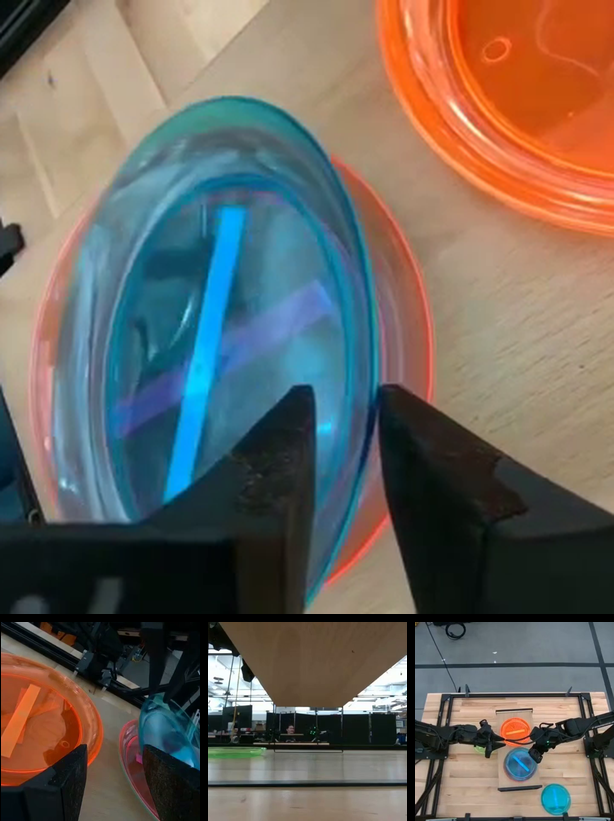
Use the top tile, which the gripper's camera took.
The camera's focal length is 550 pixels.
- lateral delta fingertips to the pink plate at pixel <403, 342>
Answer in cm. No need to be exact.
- 2 cm to the right
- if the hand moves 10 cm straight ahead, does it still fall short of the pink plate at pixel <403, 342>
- nope
